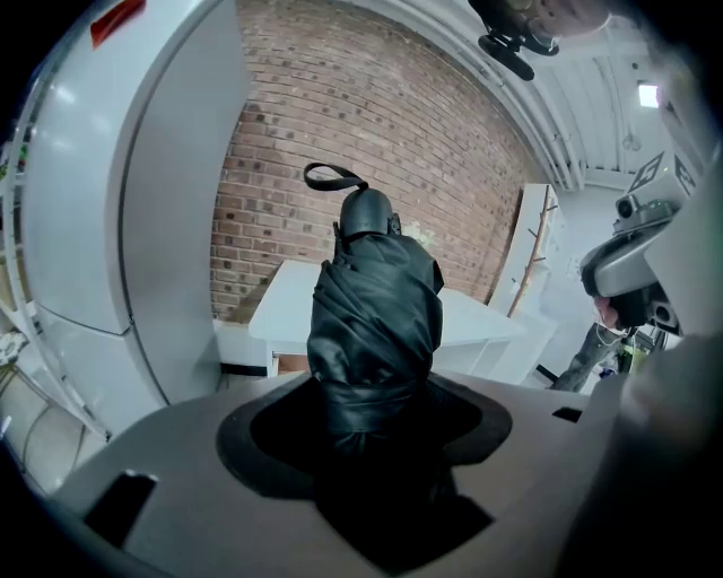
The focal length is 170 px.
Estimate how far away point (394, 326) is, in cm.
6.8
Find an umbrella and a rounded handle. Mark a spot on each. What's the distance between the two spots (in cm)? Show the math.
Umbrella: at (374, 321), depth ≈ 6.8 cm
Rounded handle: at (367, 215), depth ≈ 9.9 cm
Offset in the image plane ≈ 5.8 cm
Depth offset = 9.9 - 6.8 = 3.1 cm
Distance = sqrt(offset in the image plane^2 + depth offset^2) = sqrt(5.8^2 + 3.1^2) = 6.6 cm
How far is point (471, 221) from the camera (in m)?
1.079
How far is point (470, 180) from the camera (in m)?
0.951
